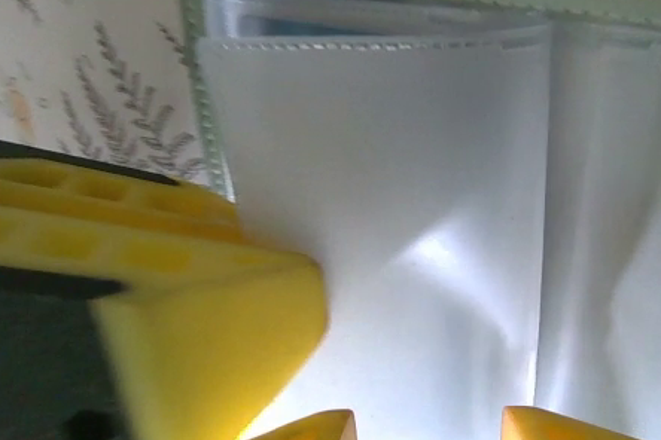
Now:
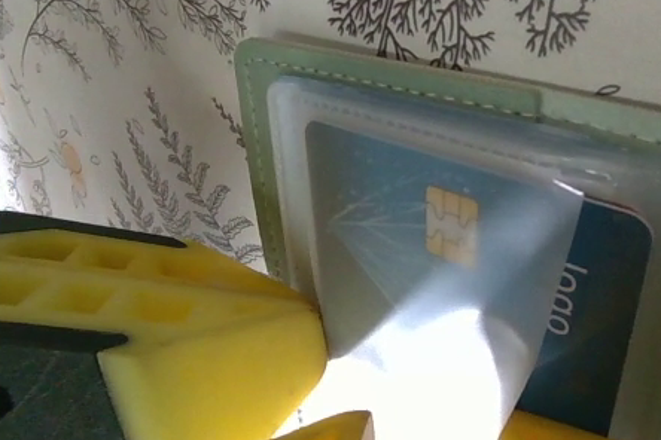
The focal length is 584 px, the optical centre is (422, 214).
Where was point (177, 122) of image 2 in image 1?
[126, 52]
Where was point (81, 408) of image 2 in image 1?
moved
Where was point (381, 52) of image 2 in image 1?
out of view
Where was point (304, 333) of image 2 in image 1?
moved
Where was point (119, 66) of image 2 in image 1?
[71, 4]
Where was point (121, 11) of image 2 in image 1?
out of view
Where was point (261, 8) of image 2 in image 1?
out of view
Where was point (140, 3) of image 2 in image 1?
out of view
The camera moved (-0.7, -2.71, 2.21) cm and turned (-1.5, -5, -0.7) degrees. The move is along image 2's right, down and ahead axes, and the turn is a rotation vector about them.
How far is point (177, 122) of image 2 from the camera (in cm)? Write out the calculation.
In image 1: (126, 52)
Lens distortion: small
Corrected for the turn = (126, 52) rotated by (1.5, 5, 0.7) degrees = (188, 39)
Shift in y = 39 - 122 = -83 px
Pixels from centre = 39 - 214 = -175 px
Depth = (focal length × move down - pixels from centre × move ahead) / shift = (584 × (-2.71) - (-175) × 2.21) / (-83) = (-1582.64 - (-386.75)) / (-83) = -1195.89 / (-83) = 14.4 cm
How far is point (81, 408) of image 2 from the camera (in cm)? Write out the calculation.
In image 1: it moved, so can't triangulate
Depth ≈ 8.2 cm
